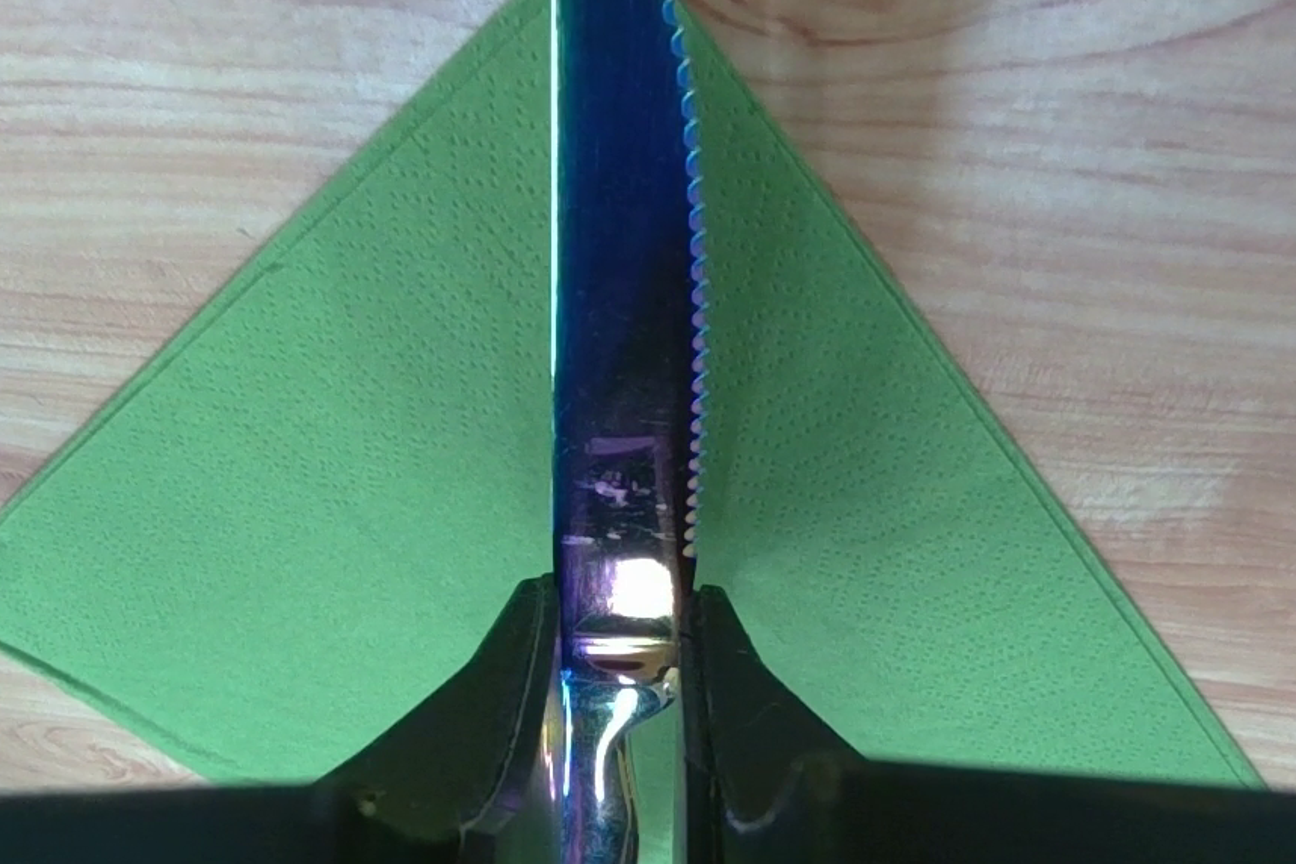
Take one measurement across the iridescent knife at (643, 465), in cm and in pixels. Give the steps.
Actual span ~ 1.8 cm
Endpoints: (553, 465), (695, 465)
Apparent span = 695 - 553 = 142 px
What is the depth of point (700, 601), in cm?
13.2
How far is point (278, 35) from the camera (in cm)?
11.6
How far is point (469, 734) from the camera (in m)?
0.089
